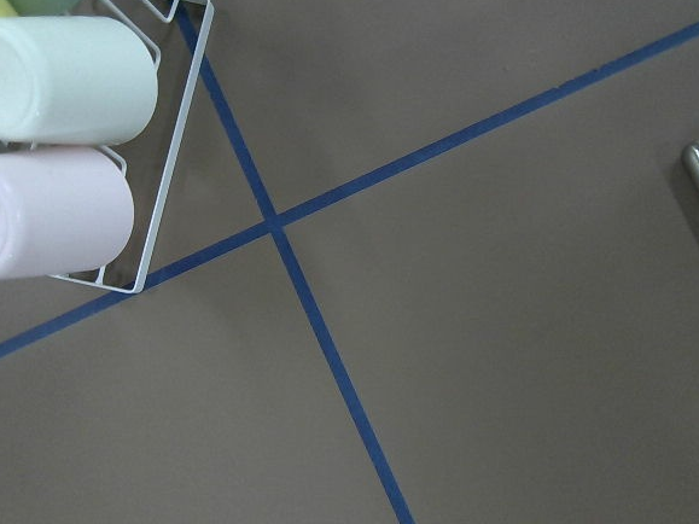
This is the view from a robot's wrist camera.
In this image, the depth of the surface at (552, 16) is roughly 42.2 cm.
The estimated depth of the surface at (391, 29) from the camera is 42.4 cm.
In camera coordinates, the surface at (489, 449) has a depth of 40.4 cm.
